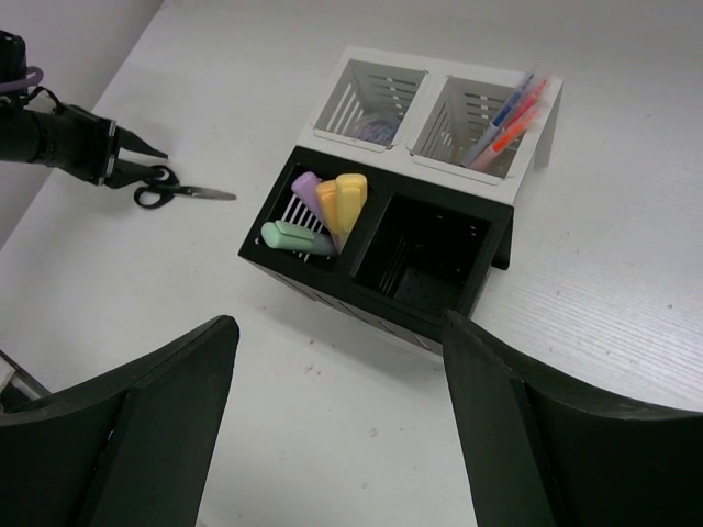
Please identify which of the spot at (426, 340) and the spot at (320, 436) is nearest the camera.

the spot at (426, 340)

how much further back is the spot at (38, 383) compared to the spot at (546, 86)

23.7 centimeters

Give the depth of the spot at (583, 334) relative to the camera.

37.6 centimeters

What is the Euclidean distance between the spot at (583, 334) and the spot at (546, 86)?

21.0 centimeters

The spot at (263, 179) — depth?

53.6 centimeters

What's the z-distance of the spot at (333, 471) from the camera?

40.3 centimeters

